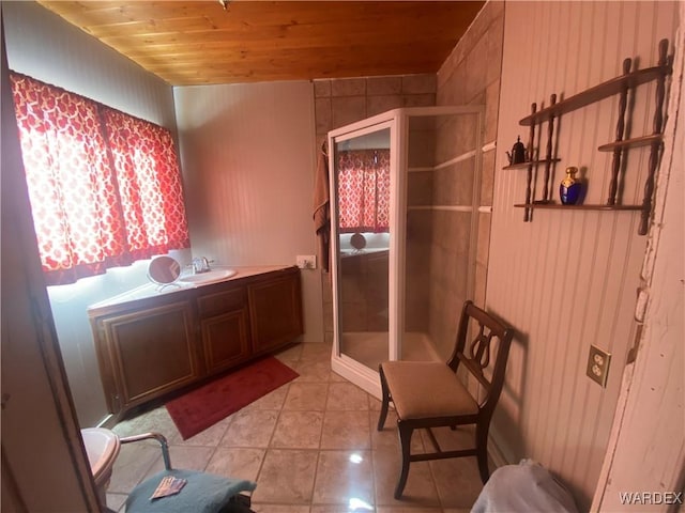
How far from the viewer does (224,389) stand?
7.38 feet

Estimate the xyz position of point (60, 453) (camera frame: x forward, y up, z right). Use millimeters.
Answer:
(431, -301, -430)

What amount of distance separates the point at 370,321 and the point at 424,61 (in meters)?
2.22

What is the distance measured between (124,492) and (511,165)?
2.50m

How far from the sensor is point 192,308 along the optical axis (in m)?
2.14

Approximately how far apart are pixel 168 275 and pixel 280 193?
3.93 ft

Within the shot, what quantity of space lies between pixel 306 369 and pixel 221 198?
5.92ft

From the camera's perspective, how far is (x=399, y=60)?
221 cm

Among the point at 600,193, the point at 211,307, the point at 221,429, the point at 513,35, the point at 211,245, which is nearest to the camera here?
the point at 600,193

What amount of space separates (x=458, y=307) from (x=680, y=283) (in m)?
1.68

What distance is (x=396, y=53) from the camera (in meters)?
2.12

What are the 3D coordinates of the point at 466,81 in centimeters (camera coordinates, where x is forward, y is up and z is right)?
(187, 116, 82)

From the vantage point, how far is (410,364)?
5.46 feet

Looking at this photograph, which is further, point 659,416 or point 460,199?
point 460,199

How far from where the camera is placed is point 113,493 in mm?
1458

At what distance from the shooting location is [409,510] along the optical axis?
1330 mm

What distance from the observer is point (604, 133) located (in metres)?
0.88

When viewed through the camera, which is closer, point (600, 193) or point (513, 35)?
point (600, 193)

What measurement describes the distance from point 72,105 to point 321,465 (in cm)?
247

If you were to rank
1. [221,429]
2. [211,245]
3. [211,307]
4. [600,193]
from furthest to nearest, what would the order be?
1. [211,245]
2. [211,307]
3. [221,429]
4. [600,193]

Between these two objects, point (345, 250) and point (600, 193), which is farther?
point (345, 250)

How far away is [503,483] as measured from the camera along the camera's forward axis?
3.40ft

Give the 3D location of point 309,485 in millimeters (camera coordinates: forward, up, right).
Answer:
(1456, -1184, -168)
